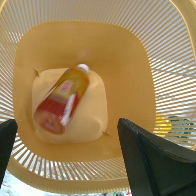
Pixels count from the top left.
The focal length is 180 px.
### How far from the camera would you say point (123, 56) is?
It's roughly 36.0 cm from the lens.

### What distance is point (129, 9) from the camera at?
Point (129, 9) sits about 27.1 cm away.

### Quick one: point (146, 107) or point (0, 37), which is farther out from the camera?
My answer is point (146, 107).

